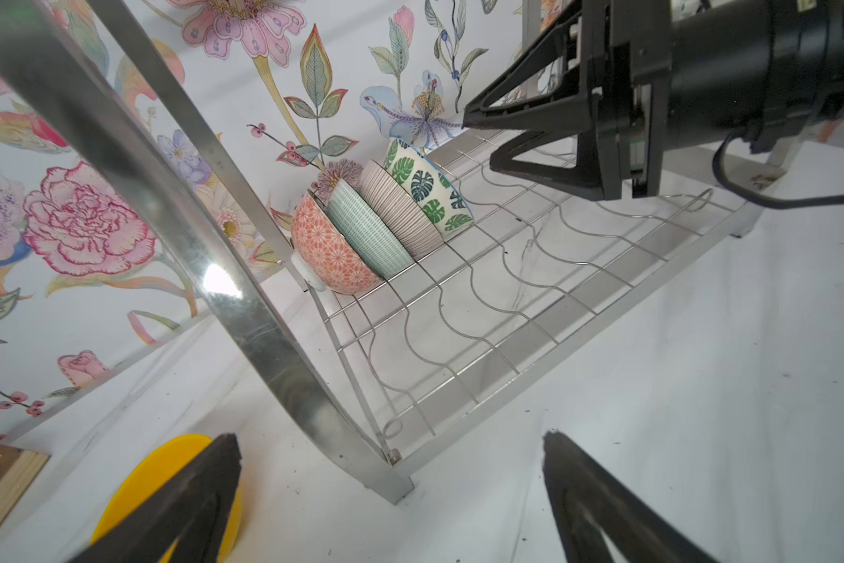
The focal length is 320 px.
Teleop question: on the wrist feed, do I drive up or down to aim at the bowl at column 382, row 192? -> Up
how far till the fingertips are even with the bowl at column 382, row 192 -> Roughly 23.3 cm
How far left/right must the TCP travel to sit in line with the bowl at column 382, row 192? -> 0.5 cm to the left
